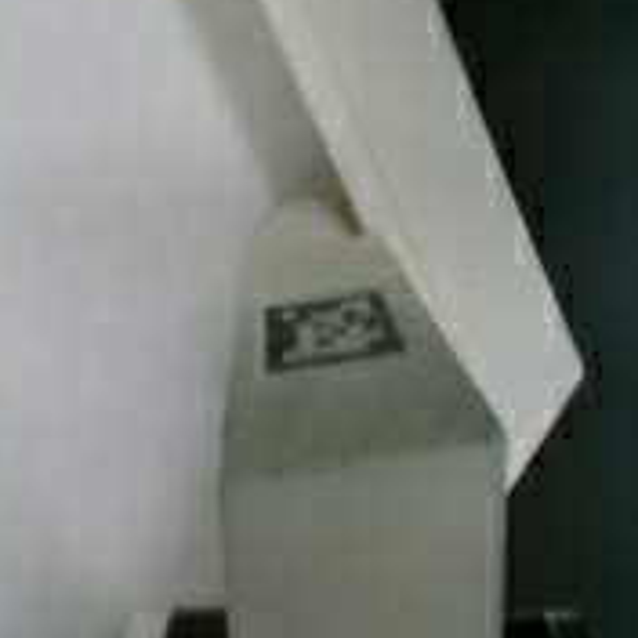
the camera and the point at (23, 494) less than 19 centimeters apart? Yes
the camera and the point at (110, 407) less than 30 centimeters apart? Yes
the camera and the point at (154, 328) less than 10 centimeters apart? No
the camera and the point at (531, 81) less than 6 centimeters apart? No
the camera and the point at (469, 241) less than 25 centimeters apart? Yes
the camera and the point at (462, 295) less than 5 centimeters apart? No
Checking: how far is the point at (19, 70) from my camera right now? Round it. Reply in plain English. Looking through the camera, the point at (19, 70) is about 13 centimeters away.
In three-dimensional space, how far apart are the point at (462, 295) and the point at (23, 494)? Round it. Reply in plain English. distance from the point at (462, 295) to the point at (23, 494) is roughly 11 centimeters
